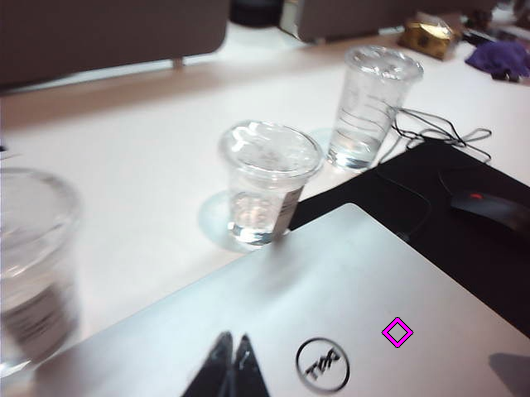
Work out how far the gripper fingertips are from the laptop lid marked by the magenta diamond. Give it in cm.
24.9
